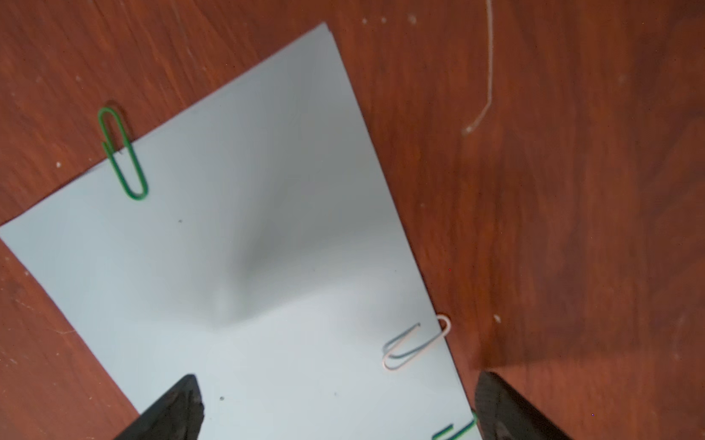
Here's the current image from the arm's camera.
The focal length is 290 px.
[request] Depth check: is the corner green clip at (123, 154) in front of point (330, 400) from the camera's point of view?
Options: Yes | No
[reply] Yes
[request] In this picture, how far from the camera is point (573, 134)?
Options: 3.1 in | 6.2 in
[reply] 3.1 in
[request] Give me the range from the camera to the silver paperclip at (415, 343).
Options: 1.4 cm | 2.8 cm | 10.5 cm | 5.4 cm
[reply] 10.5 cm
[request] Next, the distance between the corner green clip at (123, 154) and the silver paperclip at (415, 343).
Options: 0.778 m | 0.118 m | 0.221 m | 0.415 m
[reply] 0.118 m
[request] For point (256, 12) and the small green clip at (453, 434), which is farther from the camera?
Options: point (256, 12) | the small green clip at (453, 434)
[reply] the small green clip at (453, 434)
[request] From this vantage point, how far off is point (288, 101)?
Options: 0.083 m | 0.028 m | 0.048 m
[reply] 0.083 m
